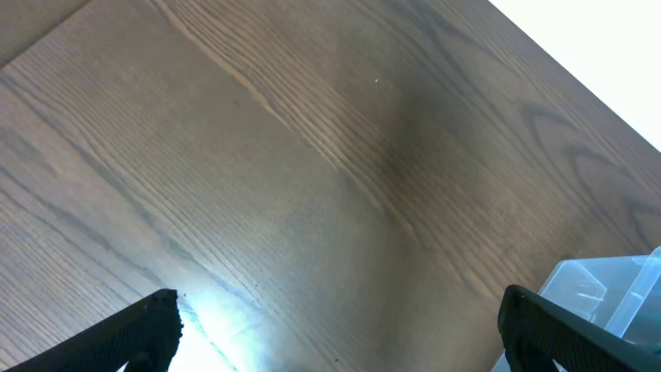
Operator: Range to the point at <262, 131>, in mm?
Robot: 420 mm.
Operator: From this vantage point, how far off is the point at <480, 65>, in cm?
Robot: 47.9 cm.
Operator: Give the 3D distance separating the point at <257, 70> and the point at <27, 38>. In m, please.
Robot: 0.274 m.
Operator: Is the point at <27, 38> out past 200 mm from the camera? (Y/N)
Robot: Y.
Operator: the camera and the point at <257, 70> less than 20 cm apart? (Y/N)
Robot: N.
